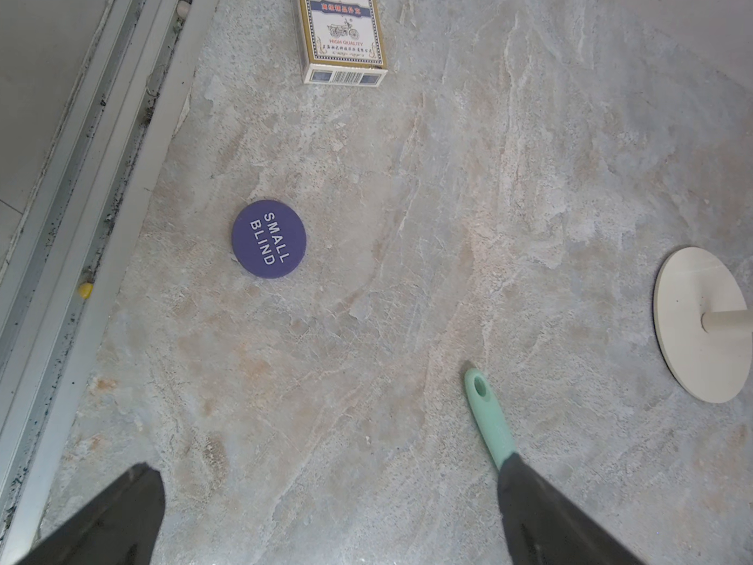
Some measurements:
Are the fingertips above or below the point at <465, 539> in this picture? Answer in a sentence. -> The fingertips appear above the point at <465, 539> in the picture.
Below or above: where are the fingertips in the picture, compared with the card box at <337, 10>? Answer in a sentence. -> The fingertips appear below the card box at <337, 10> in the picture.
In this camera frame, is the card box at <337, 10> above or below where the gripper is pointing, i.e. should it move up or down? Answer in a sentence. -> As shown by the wrist cam, the gripper reaches the card box at <337, 10> in aim by moving up.
